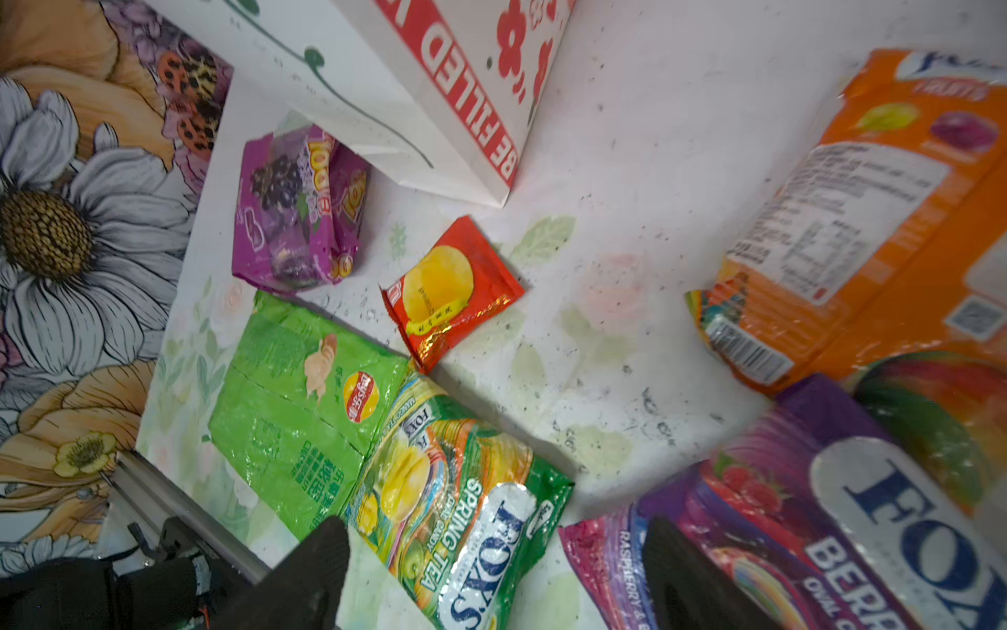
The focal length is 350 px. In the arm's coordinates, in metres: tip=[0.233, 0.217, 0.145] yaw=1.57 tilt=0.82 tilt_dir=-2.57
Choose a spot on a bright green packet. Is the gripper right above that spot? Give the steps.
Bright green packet: pixel (312, 384)
Where the gripper would land: (604, 466)
Error right in the image ≈ -0.271 m
Error up in the image ≈ 0.054 m
Image right, in the arm's axes = (cos(yaw), sin(yaw)) = (cos(1.57), sin(1.57)) = (0.001, 1.000)
Image up, in the arm's axes = (-sin(yaw), cos(yaw)) = (-1.000, 0.001)
Move = error right * image right + error up * image up = -0.271 * (0.001, 1.000) + 0.054 * (-1.000, 0.001) = (-0.054, -0.271) m
New position = tip + move = (0.233, 0.217) + (-0.054, -0.271) = (0.179, -0.054) m
Length of the move = sqrt((-0.054)^2 + (-0.271)^2) = 0.276 m
Lined up (within 0.02 m)? 0.276 >= 0.02, so no
